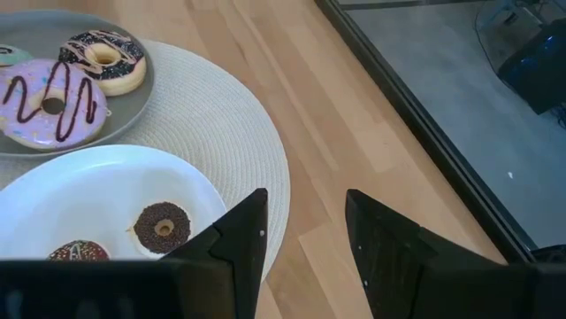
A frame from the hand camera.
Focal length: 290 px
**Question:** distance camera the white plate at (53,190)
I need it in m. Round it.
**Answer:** The white plate at (53,190) has a depth from the camera of 0.25 metres.

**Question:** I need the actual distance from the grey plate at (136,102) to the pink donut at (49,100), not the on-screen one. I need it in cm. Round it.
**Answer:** The segment joining the grey plate at (136,102) and the pink donut at (49,100) has a length of 8 centimetres.

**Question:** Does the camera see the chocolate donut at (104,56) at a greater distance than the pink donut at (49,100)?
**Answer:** yes

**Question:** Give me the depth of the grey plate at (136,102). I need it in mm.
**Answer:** The grey plate at (136,102) appears at a camera distance of 312 millimetres.

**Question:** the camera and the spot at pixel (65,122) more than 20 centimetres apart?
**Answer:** yes

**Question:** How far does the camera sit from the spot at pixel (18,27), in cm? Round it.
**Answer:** The spot at pixel (18,27) has a depth from the camera of 31 centimetres.

